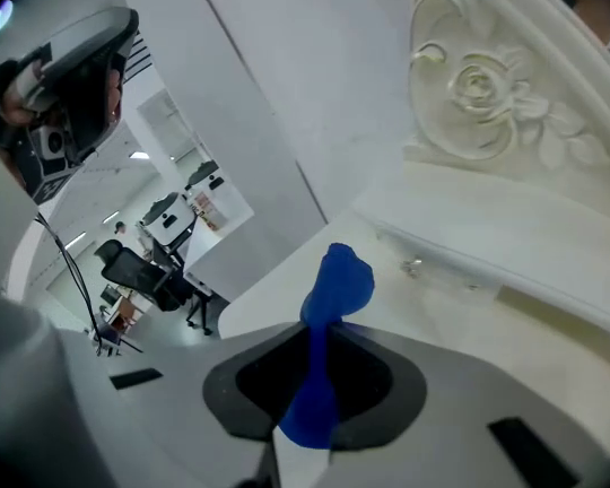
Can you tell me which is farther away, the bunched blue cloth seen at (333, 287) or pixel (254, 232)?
Pixel (254, 232).

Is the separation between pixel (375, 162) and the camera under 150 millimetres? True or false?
False.

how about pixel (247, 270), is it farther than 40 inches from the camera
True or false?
False.

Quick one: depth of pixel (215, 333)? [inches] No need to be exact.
55 inches.

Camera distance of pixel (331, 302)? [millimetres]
105 millimetres.

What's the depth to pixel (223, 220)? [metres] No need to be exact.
0.73 metres.

